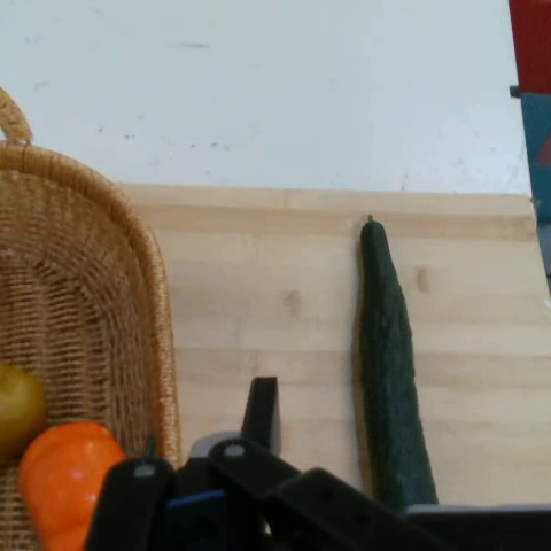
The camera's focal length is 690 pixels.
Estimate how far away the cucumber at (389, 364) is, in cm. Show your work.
True size ~ 3.5 cm
Edge pixels: (361, 369), (413, 360)
Size in pixels = sqrt((413 - 361)**2 + (369 - 360)**2) = 53 px
Distance = focal length * true size / size in pixels = 690 * 3.5 / 53 = 45.6 cm
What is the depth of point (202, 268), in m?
0.51
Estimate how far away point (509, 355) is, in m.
0.48
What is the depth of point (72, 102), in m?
0.59
